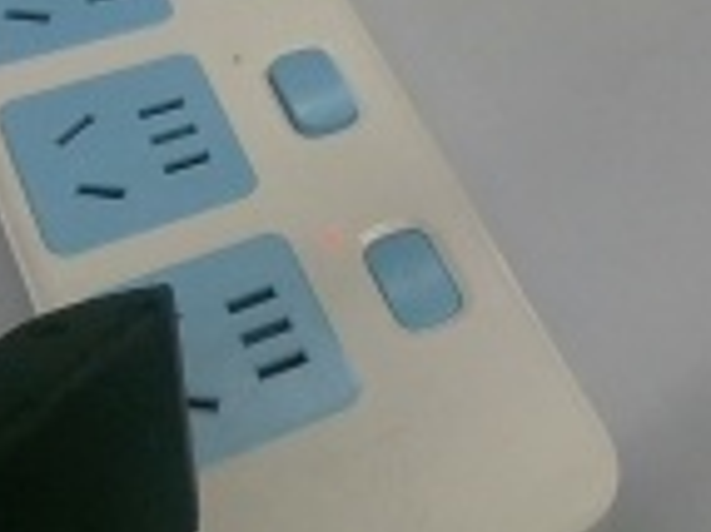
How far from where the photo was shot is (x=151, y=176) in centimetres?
19.2

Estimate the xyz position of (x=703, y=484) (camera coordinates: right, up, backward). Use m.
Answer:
(0.064, -0.041, -0.192)

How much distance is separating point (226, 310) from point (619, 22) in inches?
4.98

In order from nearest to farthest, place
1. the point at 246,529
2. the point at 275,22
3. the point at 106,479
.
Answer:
1. the point at 106,479
2. the point at 246,529
3. the point at 275,22

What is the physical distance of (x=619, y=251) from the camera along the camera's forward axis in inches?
8.58

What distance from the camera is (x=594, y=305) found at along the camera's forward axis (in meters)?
0.212

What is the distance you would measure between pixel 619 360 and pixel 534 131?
2.25 inches

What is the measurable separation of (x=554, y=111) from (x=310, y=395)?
98mm

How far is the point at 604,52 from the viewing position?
246mm

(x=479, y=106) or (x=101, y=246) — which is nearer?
(x=101, y=246)

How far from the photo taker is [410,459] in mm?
166

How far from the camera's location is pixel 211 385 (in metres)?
0.173

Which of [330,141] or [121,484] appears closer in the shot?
[121,484]

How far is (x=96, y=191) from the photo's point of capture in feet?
0.627

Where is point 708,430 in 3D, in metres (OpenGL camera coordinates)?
(0.067, -0.031, -0.197)

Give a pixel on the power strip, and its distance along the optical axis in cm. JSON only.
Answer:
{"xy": [246, 256], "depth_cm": 18.4}

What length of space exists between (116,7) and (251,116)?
0.035m

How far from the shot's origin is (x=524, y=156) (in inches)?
9.08
